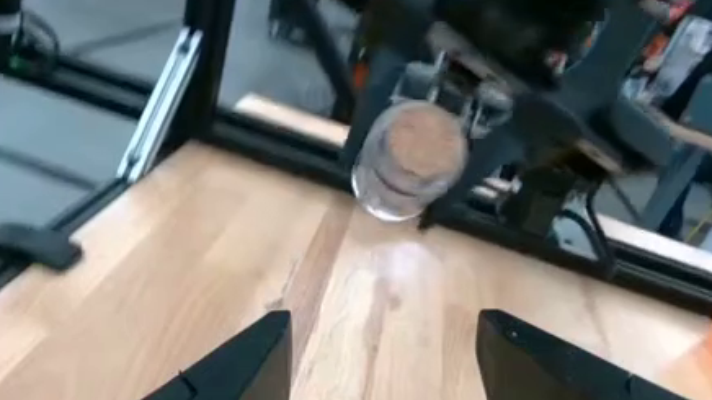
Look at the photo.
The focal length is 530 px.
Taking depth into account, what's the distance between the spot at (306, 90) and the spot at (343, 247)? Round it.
2.70 metres
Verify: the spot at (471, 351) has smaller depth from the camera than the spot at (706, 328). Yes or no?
Yes
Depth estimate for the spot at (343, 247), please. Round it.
0.45 metres
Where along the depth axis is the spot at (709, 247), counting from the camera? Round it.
1.95 metres
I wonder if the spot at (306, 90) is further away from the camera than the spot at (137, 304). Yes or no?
Yes
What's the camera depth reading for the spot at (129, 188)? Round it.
0.43 metres
